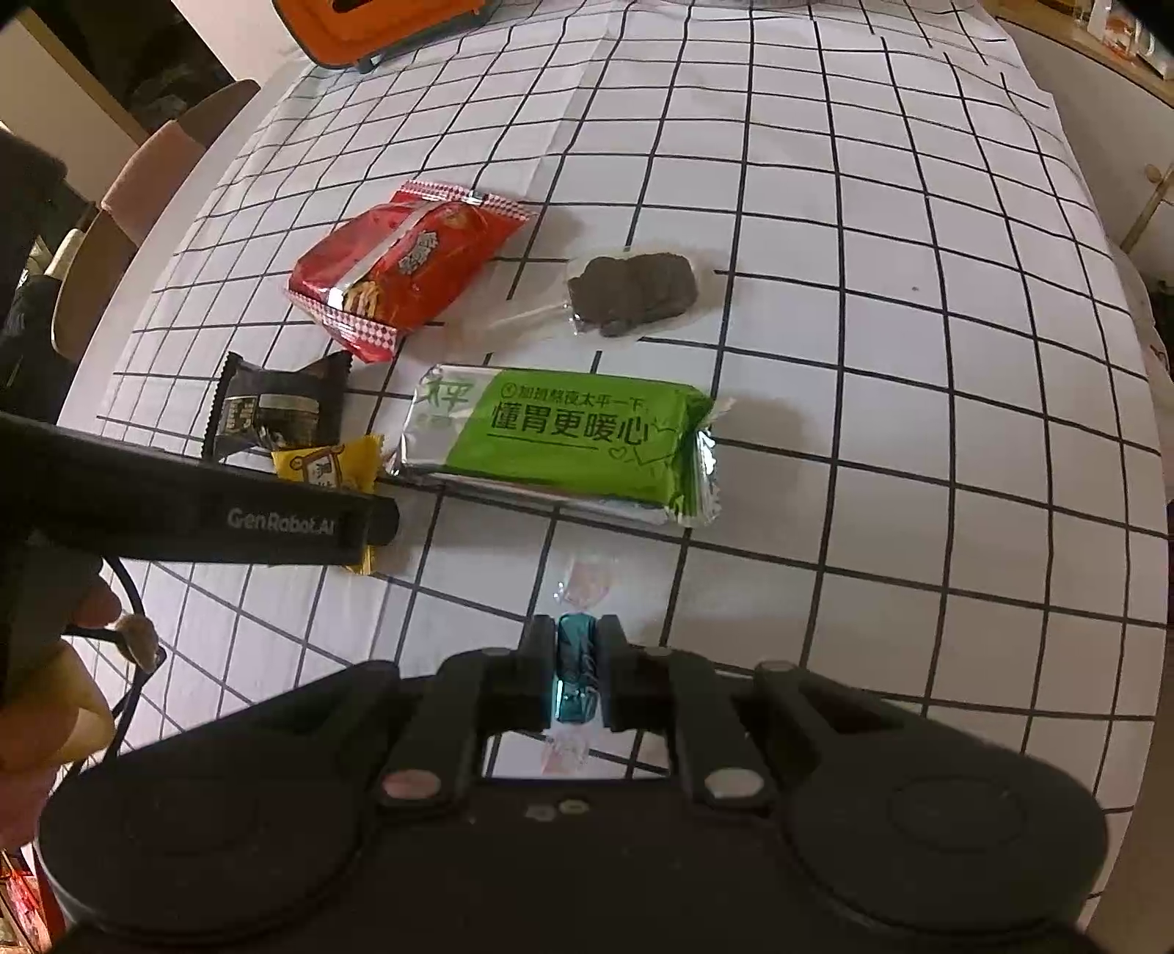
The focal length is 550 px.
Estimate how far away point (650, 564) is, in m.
0.185
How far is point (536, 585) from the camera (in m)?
0.193
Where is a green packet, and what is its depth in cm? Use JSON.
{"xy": [593, 442], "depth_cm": 18.1}
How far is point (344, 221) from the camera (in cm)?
28.6
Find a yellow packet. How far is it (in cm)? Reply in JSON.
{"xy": [352, 465], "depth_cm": 20.8}
